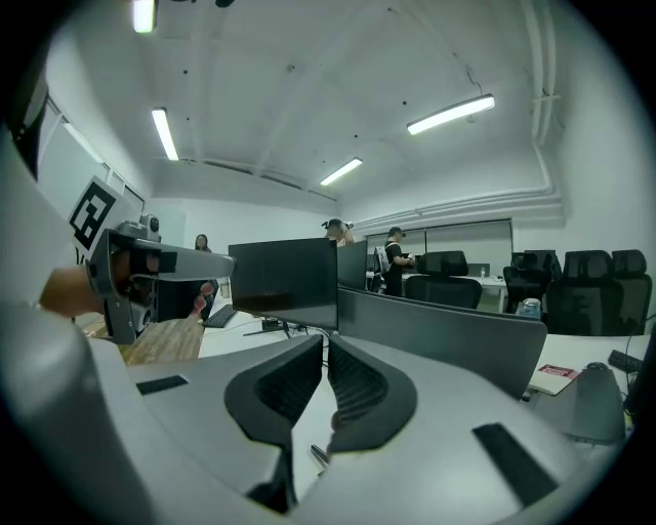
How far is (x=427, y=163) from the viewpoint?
8.665 feet

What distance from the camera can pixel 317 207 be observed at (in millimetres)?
4839

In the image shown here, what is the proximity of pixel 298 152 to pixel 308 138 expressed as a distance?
486 millimetres

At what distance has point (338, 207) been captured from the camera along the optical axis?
5259 millimetres

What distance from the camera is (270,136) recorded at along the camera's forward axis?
2328 millimetres

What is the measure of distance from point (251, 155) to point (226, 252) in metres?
2.381

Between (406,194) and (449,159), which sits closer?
(449,159)

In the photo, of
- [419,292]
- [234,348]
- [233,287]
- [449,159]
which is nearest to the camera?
[234,348]

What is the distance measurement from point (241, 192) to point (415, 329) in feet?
14.347

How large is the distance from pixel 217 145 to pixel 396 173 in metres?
4.185

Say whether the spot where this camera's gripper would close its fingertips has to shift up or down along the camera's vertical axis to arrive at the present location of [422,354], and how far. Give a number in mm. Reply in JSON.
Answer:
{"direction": "down", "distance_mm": 209}

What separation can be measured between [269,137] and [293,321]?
3237 mm

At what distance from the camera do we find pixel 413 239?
3447 mm

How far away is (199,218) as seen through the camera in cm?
288.9

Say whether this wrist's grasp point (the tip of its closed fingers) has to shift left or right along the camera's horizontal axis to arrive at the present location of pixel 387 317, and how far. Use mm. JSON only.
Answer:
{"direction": "right", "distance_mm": 196}

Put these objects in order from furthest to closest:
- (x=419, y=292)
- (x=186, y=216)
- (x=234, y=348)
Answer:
(x=186, y=216), (x=419, y=292), (x=234, y=348)

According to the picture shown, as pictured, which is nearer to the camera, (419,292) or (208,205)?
(419,292)

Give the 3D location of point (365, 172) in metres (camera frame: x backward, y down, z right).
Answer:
(-3.624, -2.257, 0.989)

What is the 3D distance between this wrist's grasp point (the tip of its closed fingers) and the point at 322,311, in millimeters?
508

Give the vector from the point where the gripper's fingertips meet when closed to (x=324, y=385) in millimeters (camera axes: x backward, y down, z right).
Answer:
(-290, 328, -1)

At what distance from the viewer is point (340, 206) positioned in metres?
5.170

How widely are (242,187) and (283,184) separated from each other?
1.195 meters

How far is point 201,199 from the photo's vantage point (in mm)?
2893

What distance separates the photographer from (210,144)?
7.897 feet

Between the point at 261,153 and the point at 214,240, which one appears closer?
the point at 261,153

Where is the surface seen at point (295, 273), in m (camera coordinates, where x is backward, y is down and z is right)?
(-0.622, 0.054, -0.128)

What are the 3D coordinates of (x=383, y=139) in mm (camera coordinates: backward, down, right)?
(-2308, -2191, 1034)
